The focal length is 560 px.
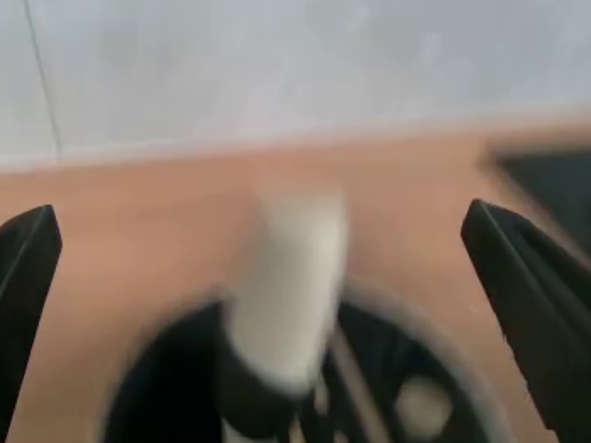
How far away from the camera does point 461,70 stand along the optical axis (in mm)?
731

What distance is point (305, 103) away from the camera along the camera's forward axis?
69.7cm

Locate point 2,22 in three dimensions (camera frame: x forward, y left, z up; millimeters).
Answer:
(534, 301, 206)

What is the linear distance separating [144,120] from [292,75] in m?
0.185

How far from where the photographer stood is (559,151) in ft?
2.536

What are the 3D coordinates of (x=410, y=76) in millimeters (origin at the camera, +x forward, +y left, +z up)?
(714, -141, 180)

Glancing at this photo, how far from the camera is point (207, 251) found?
53.8 cm

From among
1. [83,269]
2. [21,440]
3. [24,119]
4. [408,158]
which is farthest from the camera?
[408,158]

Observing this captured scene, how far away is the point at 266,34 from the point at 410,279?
1.027 ft

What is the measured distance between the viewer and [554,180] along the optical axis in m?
0.727

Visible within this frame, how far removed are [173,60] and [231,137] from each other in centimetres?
12.7

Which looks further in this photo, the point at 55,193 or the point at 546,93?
the point at 546,93

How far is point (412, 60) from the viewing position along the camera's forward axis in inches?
27.58

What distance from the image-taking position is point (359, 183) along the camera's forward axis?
0.676 meters

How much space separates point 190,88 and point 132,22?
100mm

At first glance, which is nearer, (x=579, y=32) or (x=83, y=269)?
(x=83, y=269)

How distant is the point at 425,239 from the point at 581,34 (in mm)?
365

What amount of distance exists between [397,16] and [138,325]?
456mm

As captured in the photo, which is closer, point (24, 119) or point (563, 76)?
point (24, 119)

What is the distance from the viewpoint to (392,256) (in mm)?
577

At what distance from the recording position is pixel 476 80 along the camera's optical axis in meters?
0.748

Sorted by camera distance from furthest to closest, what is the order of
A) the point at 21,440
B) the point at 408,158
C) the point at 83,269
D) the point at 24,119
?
the point at 408,158
the point at 24,119
the point at 83,269
the point at 21,440

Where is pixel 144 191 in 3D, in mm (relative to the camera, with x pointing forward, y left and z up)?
(602, 170, 33)
